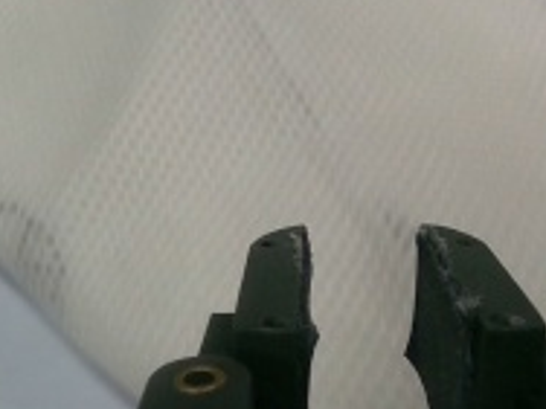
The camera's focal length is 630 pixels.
### Find the cloth. Give the pixel, then the depth in cm. If something is missing from the image, reply "None".
(410, 131), 19.8 centimetres

